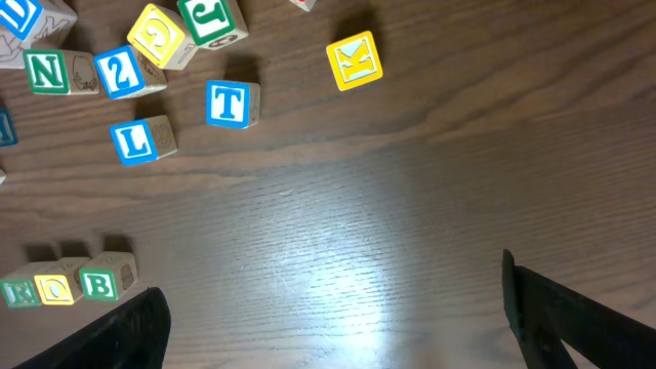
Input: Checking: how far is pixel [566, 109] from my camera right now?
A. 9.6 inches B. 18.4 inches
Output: A.
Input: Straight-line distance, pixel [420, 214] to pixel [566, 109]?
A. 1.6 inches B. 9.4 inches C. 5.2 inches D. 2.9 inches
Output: C.
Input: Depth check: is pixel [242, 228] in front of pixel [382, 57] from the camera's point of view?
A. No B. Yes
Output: A.
